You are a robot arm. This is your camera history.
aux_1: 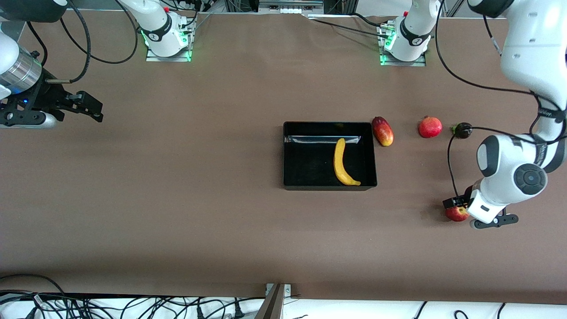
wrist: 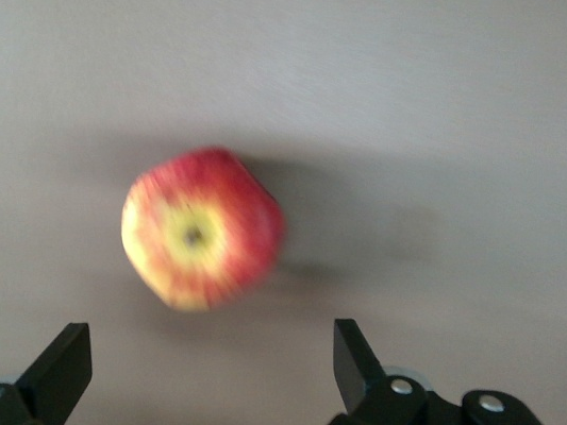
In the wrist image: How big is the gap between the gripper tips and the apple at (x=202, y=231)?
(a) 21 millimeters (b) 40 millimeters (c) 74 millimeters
(b)
